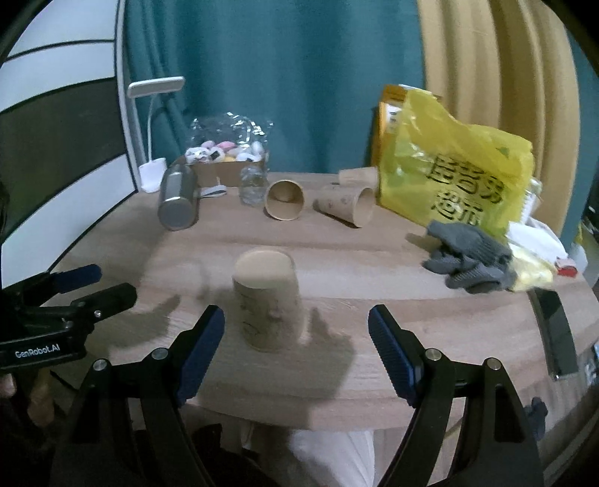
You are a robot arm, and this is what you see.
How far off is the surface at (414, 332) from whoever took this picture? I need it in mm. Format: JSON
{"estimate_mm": 215}
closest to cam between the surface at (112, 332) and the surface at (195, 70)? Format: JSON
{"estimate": "surface at (112, 332)"}
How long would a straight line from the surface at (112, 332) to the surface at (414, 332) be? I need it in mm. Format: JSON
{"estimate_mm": 359}
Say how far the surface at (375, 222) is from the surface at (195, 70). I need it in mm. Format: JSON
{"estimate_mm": 612}
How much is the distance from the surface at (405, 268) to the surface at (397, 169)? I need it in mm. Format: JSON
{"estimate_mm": 220}
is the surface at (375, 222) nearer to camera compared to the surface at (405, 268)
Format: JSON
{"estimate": false}
